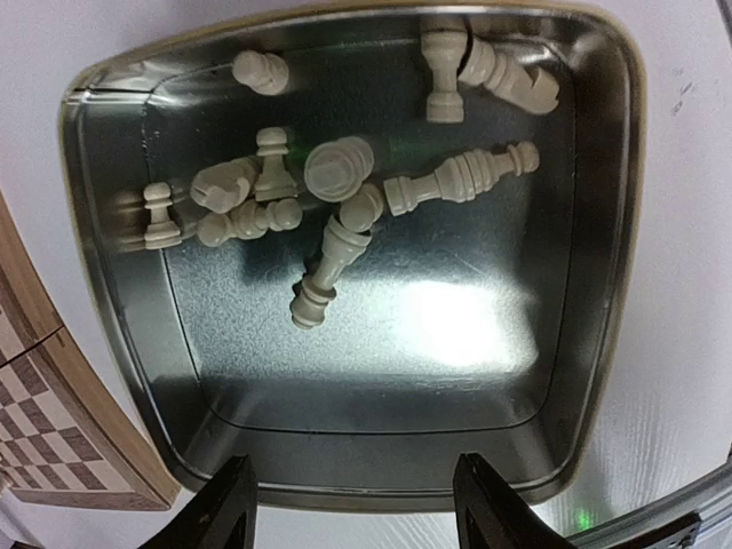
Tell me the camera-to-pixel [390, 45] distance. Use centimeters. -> Around 13.0cm.
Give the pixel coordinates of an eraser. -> I can't tell, because I don't see any eraser.
